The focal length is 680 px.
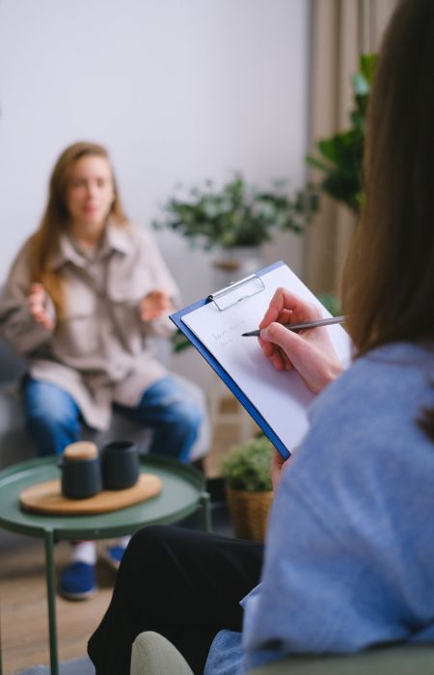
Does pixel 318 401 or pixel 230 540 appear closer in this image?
pixel 318 401

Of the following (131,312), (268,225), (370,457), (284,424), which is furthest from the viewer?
(268,225)

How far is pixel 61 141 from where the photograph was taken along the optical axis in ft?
9.44

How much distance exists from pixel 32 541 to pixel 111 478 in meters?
0.76

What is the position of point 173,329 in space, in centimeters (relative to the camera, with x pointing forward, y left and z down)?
(239, 15, -3)

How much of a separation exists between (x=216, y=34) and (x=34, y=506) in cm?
252

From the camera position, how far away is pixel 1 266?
276 centimetres

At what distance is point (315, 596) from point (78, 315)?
1.95 meters

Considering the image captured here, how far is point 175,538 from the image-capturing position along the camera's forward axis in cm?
92

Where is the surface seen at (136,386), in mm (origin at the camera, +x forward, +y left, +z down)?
(2277, 268, 162)

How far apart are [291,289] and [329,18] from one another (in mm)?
2765

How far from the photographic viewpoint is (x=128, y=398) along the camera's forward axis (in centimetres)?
225

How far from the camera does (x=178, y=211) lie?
2.81 metres

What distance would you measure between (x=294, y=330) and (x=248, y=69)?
2.73 m

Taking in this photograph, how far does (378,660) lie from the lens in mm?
470

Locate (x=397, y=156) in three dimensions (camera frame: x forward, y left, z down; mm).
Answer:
(501, -133, -133)

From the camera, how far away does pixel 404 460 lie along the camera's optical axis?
1.52 feet

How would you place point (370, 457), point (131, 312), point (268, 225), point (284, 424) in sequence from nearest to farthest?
point (370, 457)
point (284, 424)
point (131, 312)
point (268, 225)

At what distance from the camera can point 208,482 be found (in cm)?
221

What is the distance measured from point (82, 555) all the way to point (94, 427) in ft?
1.48

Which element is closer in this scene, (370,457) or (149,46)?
(370,457)

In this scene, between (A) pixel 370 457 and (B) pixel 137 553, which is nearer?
(A) pixel 370 457

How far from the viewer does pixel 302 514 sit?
0.47m
